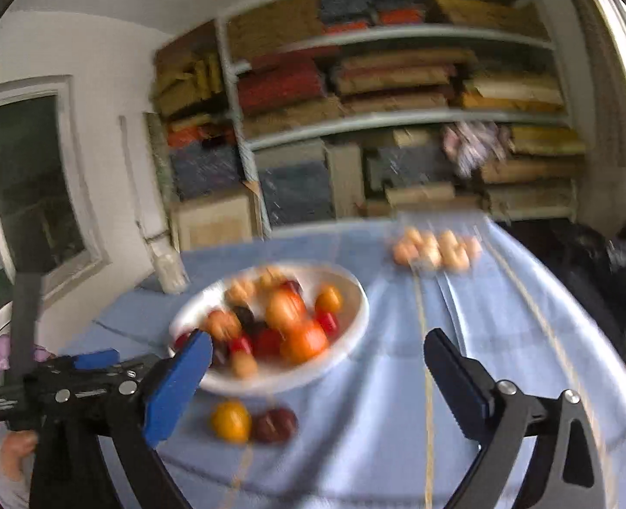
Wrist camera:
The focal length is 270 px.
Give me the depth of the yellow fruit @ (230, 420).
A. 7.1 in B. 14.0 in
A.
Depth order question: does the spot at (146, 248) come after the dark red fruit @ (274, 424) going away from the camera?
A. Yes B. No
A.
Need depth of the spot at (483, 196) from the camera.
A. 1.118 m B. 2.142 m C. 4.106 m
A.
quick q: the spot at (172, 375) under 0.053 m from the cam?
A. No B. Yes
A.
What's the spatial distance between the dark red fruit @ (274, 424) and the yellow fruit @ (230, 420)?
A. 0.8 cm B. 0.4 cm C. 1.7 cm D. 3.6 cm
D.
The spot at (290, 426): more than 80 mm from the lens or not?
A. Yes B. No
A.
